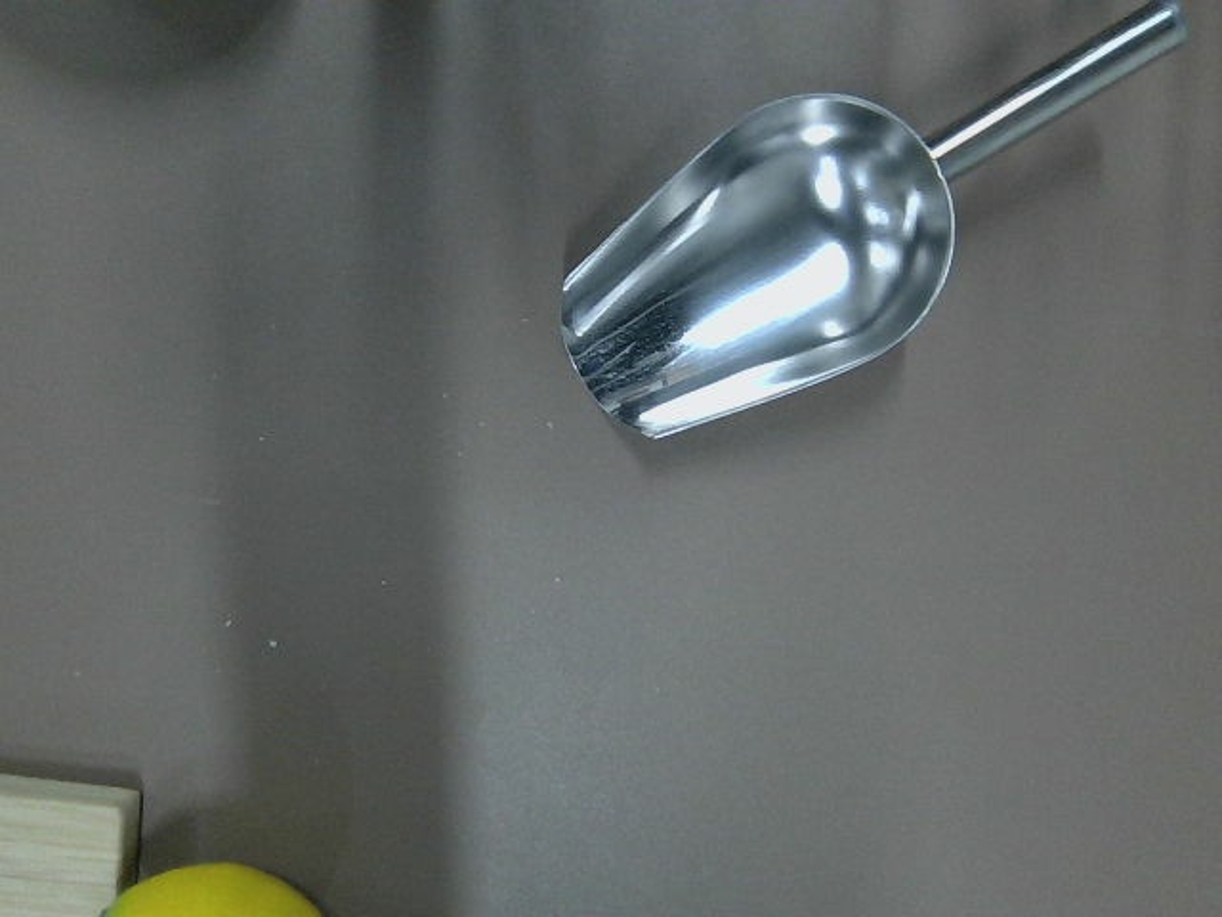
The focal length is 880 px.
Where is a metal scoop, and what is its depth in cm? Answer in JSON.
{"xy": [787, 258], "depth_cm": 32.7}
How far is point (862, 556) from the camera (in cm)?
36.5
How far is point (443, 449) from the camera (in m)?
0.356
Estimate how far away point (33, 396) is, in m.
0.350
